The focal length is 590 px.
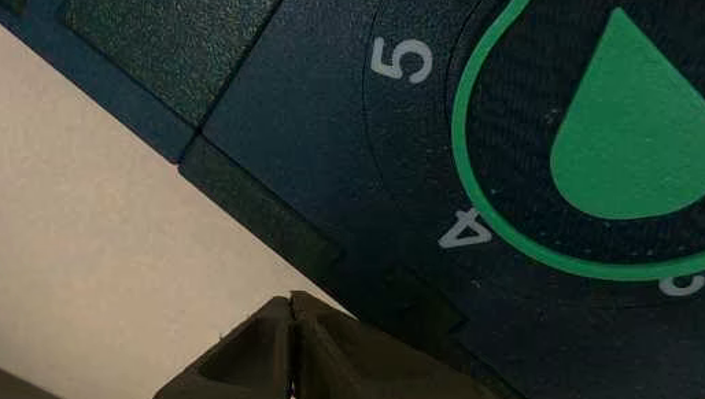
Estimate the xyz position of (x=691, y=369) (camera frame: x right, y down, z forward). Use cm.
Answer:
(5.8, 3.0, 11.1)

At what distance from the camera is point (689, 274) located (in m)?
0.104

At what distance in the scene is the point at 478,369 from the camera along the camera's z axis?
0.121 meters

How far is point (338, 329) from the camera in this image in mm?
112

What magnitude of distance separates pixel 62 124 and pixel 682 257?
21.6cm

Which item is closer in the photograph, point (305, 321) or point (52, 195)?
point (305, 321)

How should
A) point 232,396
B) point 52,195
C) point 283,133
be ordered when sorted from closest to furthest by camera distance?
1. point 232,396
2. point 283,133
3. point 52,195

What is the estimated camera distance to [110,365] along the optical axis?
0.272m

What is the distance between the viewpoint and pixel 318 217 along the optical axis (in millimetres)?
117

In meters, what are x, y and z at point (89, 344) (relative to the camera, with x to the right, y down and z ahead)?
(-0.129, 0.072, 0.269)

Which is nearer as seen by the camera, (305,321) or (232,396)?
(232,396)

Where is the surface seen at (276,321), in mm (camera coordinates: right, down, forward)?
(-15, 24, 114)

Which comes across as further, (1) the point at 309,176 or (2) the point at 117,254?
(2) the point at 117,254

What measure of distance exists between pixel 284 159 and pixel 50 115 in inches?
6.30

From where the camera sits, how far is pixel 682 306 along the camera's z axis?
107 millimetres

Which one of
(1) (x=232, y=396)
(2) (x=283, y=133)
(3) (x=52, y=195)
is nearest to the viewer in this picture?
(1) (x=232, y=396)

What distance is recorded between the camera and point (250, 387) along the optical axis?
8.5 cm

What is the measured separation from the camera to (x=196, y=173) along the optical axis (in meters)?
0.120

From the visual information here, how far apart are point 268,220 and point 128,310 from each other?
0.547ft

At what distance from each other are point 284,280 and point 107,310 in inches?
3.70

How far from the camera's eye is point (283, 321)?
11.5 cm

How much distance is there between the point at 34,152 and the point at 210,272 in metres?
0.093

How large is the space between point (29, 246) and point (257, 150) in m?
0.196
